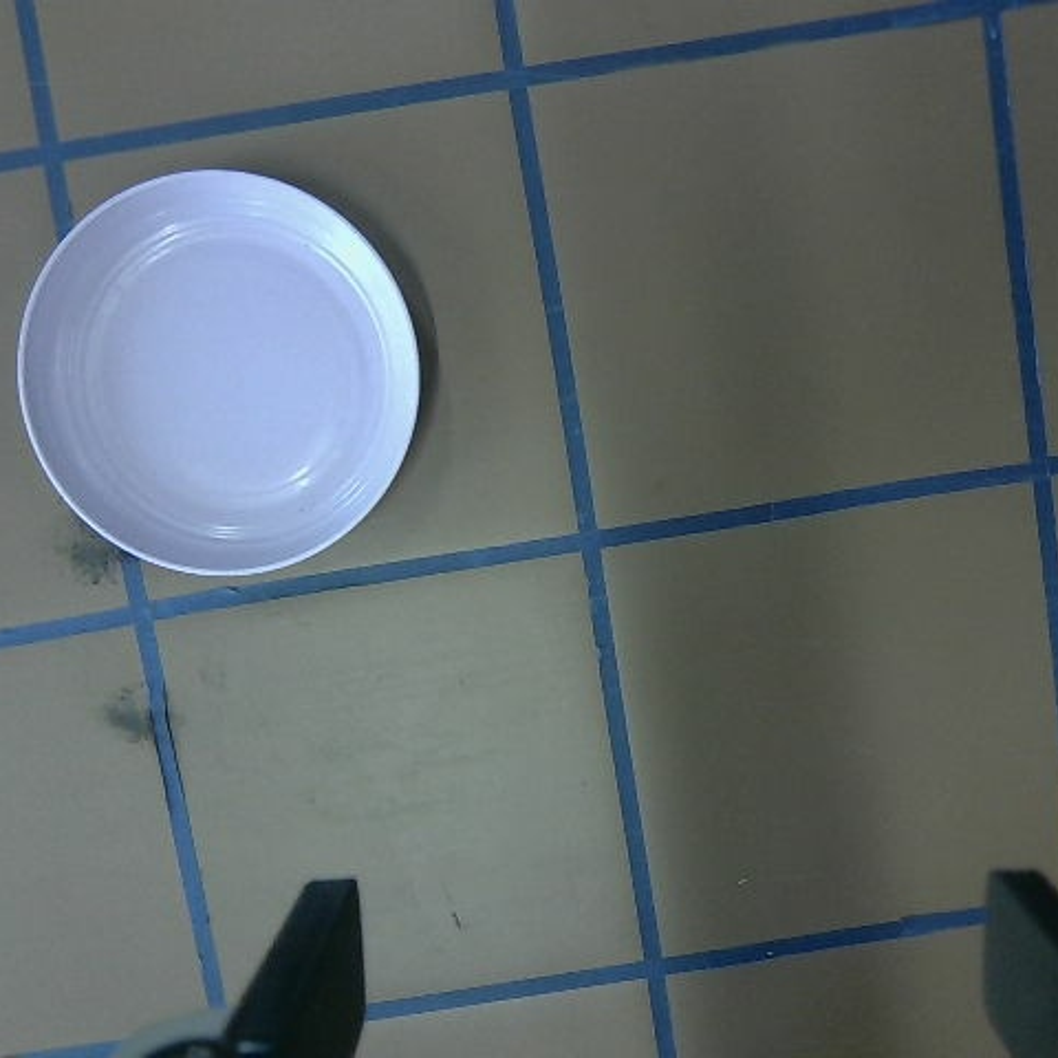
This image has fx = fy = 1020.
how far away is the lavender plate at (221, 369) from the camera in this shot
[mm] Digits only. 521
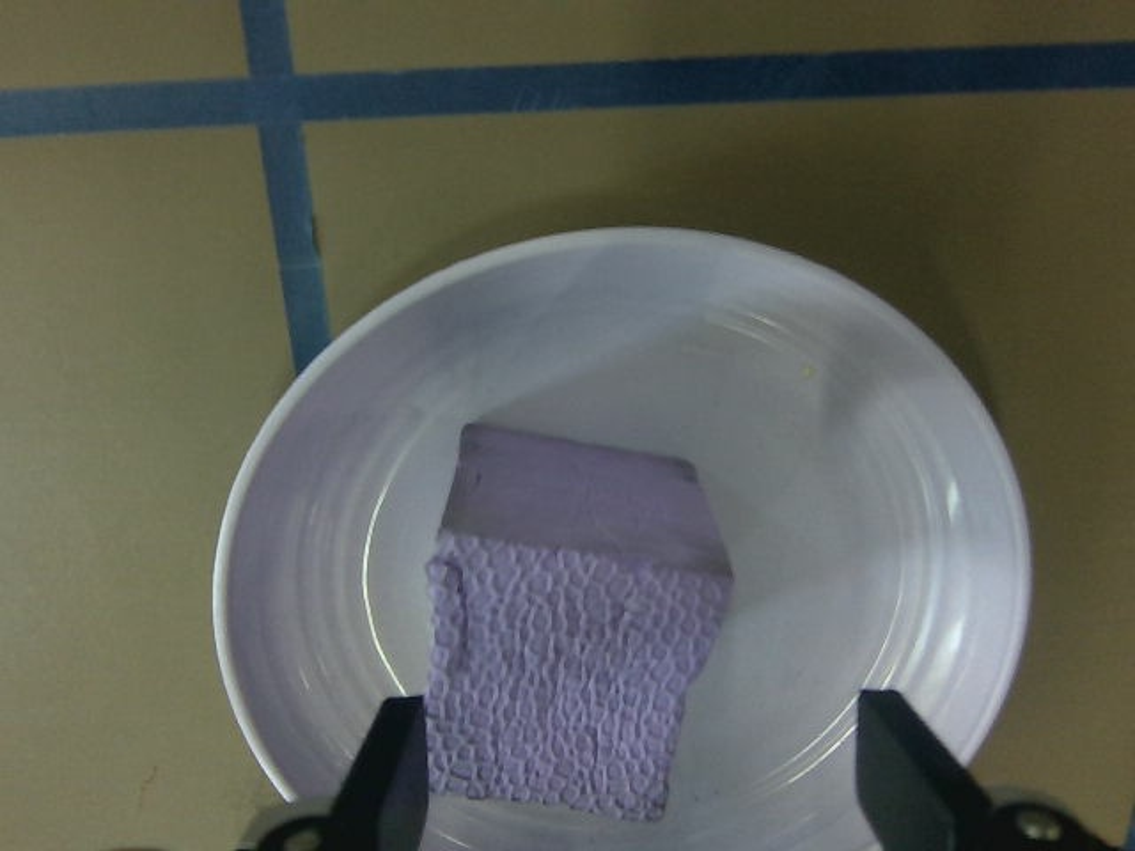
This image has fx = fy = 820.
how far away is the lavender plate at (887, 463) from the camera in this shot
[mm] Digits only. 206
